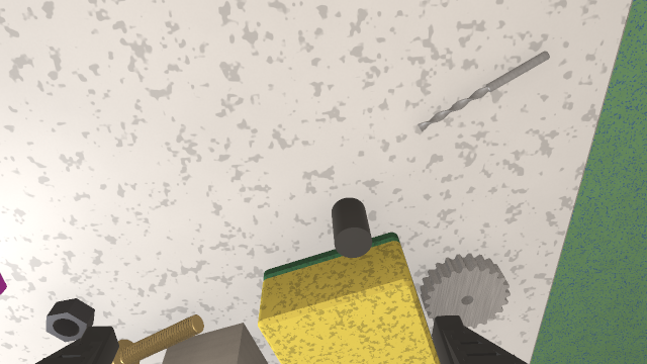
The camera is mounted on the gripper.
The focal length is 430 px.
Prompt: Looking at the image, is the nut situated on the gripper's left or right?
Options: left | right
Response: left

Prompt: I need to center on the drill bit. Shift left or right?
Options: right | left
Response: right

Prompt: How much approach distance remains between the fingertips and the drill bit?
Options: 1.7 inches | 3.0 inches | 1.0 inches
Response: 3.0 inches

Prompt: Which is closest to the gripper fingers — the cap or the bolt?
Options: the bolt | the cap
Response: the cap

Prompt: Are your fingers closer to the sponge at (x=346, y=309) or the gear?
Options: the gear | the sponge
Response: the sponge

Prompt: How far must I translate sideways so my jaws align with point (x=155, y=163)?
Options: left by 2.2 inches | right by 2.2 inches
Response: left by 2.2 inches

